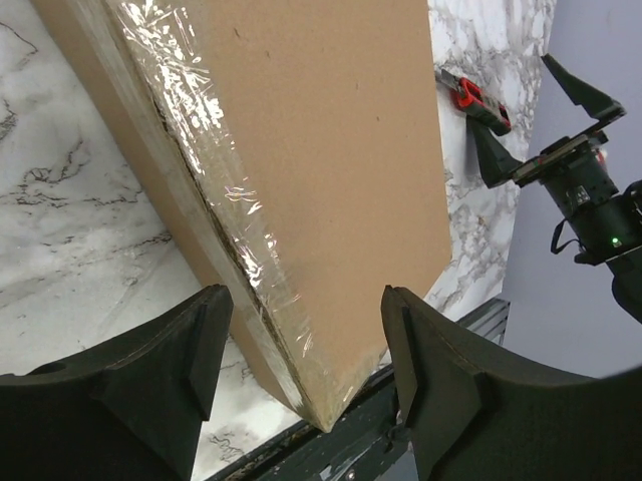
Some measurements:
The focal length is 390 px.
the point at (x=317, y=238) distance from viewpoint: 20.0cm
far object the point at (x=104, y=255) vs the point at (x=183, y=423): The point at (x=104, y=255)
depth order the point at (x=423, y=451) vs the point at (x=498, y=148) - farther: The point at (x=498, y=148)
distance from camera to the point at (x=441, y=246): 31.6cm
